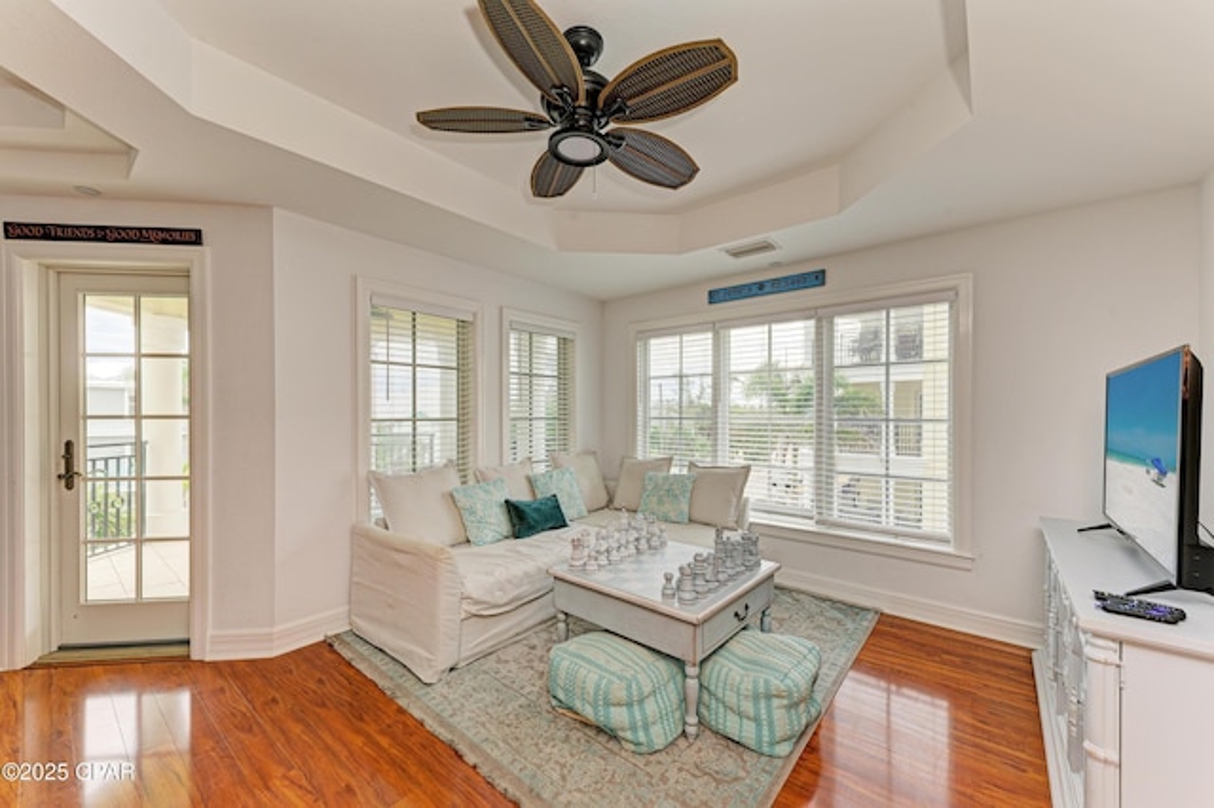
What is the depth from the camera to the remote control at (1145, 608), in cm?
138.4
